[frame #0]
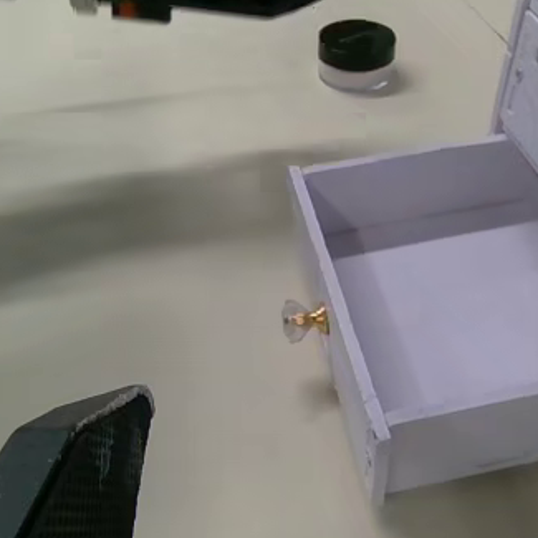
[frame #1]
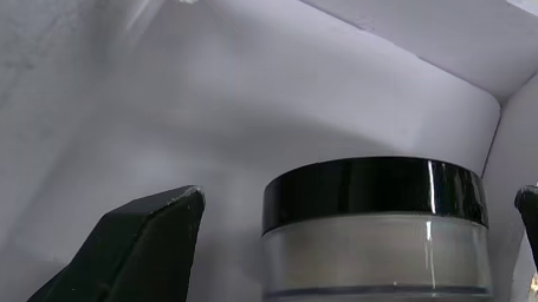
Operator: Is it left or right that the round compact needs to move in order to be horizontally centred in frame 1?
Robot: left
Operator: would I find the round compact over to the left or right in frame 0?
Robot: right
